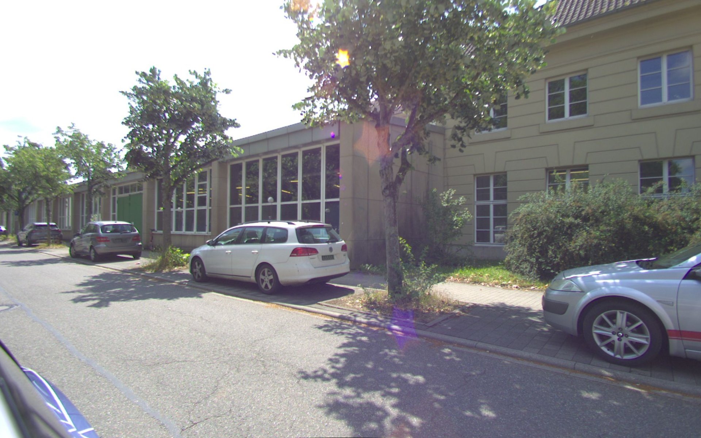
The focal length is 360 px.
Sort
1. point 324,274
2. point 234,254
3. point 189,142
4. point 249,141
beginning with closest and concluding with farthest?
point 324,274 < point 234,254 < point 189,142 < point 249,141

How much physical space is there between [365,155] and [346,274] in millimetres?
4718

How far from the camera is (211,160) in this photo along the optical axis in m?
12.9

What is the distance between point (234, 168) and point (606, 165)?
46.6ft

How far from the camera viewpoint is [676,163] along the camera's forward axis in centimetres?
1151

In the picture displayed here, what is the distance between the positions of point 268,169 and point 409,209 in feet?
26.9

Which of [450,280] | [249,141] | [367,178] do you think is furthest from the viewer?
[249,141]

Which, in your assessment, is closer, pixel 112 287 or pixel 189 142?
pixel 112 287

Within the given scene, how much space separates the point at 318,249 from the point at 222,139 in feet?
23.1

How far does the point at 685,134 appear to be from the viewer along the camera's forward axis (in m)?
10.5

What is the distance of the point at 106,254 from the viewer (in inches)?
570

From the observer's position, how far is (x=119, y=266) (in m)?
13.8

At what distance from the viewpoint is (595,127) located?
11.9m

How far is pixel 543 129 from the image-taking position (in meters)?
12.9

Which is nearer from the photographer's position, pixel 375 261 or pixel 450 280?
pixel 450 280

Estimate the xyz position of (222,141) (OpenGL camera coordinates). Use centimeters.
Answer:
(-420, 255, -1251)

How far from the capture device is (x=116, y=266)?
13733 millimetres

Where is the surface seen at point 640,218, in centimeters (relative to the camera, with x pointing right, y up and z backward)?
(585, -2, -720)

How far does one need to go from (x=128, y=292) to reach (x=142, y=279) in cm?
250

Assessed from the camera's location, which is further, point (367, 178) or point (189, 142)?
point (189, 142)

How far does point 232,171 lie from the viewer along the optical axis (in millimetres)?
16429

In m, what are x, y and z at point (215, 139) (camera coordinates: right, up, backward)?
(-4.39, 2.57, -12.33)

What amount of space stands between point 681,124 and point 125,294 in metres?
15.5
